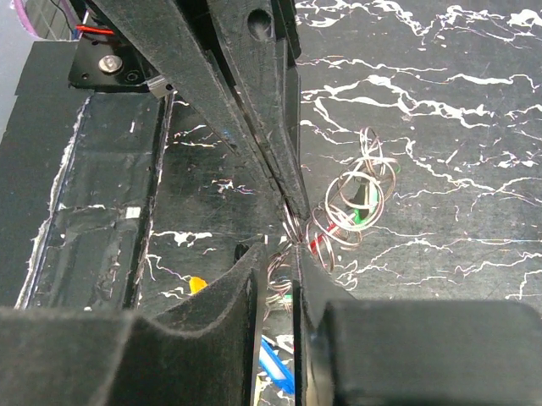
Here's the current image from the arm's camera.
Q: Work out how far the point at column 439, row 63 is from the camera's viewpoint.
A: It's roughly 0.342 m from the lens.
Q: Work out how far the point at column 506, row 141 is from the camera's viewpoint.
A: It's roughly 0.304 m from the lens.
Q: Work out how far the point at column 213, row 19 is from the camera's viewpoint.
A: It's roughly 0.119 m from the lens.
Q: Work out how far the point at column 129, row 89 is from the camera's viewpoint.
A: It's roughly 0.328 m from the lens.
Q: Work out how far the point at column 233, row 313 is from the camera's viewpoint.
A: It's roughly 0.077 m from the lens.
